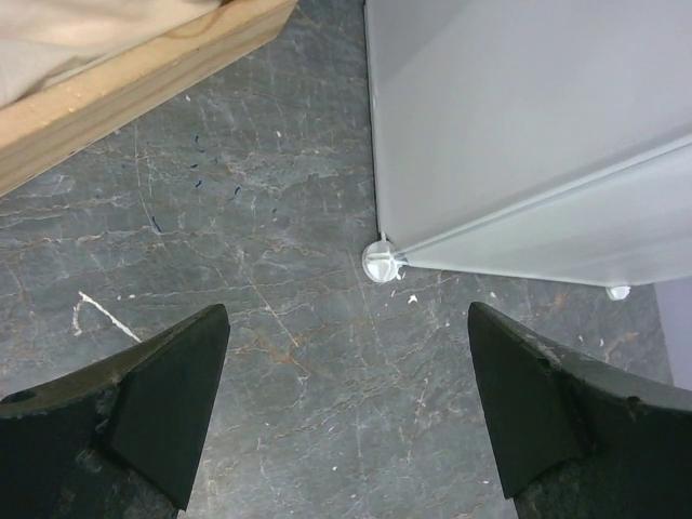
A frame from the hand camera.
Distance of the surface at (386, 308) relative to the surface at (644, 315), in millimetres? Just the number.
480
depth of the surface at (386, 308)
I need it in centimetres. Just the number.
36.5
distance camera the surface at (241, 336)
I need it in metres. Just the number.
0.292
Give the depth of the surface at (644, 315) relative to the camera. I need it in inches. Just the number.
24.4
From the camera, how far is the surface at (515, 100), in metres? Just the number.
0.262
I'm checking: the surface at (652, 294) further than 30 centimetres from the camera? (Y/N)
Y
